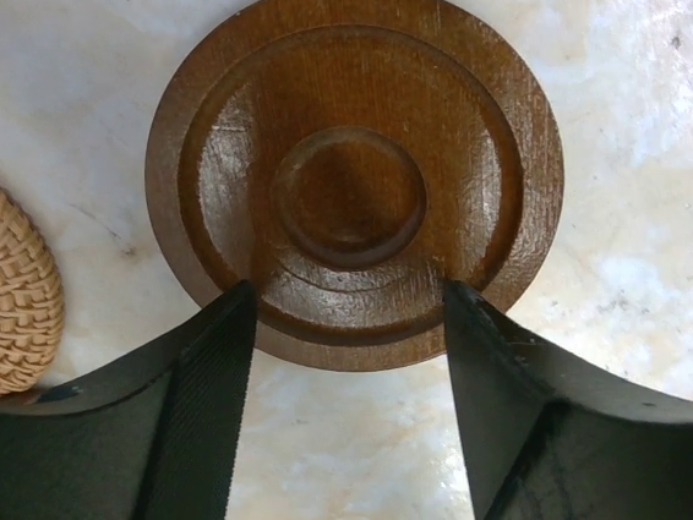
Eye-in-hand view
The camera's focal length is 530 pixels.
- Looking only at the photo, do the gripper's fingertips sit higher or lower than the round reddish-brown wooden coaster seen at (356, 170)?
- lower
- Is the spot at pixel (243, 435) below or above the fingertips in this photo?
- below
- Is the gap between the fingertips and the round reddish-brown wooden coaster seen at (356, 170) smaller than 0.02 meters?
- no
